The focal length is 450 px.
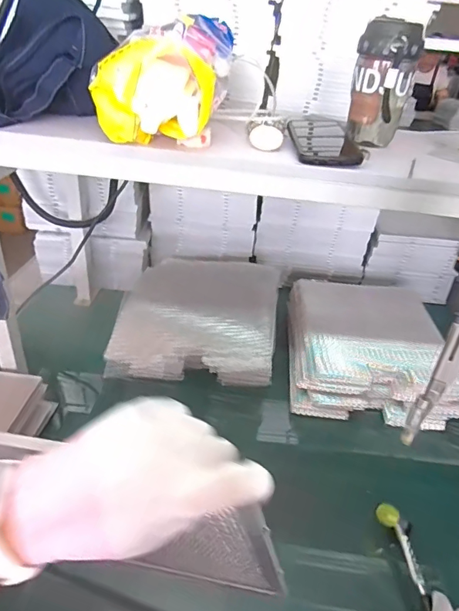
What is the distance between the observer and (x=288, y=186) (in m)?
0.598

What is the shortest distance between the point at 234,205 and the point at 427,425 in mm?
630

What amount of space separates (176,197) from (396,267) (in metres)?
0.565

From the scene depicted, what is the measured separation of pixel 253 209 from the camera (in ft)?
3.502

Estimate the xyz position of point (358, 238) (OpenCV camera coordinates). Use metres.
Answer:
(0.319, -0.166, 1.113)

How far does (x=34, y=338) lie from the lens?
105.5 centimetres

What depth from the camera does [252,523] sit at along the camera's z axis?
341 millimetres

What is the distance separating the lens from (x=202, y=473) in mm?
269

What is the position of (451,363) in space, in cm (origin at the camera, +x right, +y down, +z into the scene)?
(20.6, 5.4, 41.9)

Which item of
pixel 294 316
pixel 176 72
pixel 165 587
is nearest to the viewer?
pixel 176 72

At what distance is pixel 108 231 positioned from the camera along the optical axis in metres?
1.039

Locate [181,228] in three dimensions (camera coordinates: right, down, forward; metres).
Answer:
(-0.119, -0.189, 1.107)

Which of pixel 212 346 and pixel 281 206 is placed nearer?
pixel 212 346

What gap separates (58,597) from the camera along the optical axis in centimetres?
63.9

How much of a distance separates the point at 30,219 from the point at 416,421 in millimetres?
935

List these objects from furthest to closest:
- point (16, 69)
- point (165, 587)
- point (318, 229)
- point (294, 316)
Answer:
point (318, 229)
point (294, 316)
point (165, 587)
point (16, 69)

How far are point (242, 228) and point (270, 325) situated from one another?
372 mm

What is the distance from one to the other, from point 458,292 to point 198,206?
79.9cm

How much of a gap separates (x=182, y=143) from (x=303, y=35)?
1.529ft

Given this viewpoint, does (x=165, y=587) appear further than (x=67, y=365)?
No

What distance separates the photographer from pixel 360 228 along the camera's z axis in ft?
3.596

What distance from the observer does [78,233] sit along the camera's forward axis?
98.6 centimetres

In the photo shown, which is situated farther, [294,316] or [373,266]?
[373,266]
